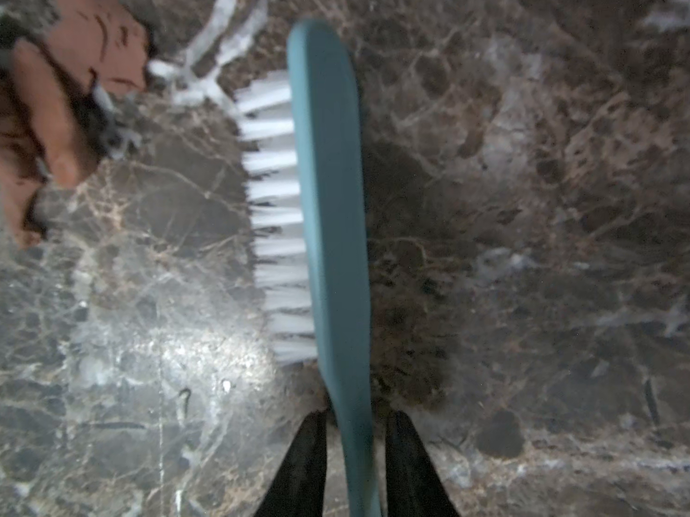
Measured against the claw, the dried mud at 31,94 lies left.
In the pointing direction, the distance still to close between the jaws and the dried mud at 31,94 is 2.8 cm.
